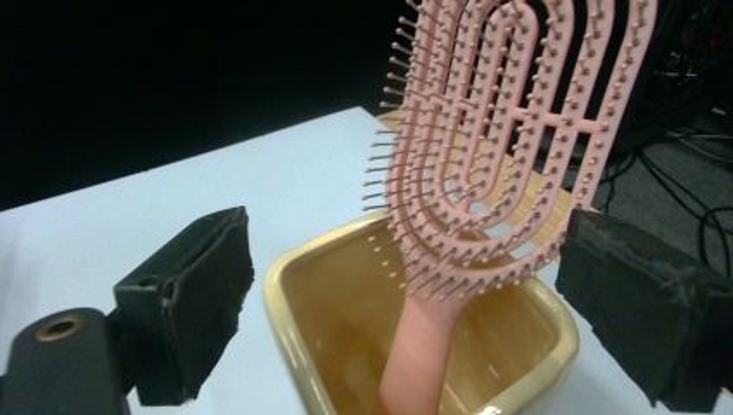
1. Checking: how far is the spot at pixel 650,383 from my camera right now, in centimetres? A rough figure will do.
The depth is 7 cm.
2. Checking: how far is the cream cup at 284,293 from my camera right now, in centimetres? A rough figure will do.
The depth is 13 cm.
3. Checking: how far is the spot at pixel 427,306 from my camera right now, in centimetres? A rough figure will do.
The depth is 13 cm.
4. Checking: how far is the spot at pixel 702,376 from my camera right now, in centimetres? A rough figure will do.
The depth is 6 cm.
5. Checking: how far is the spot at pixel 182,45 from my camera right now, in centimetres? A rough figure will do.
The depth is 50 cm.
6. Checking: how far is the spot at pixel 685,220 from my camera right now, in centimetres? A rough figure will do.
The depth is 115 cm.
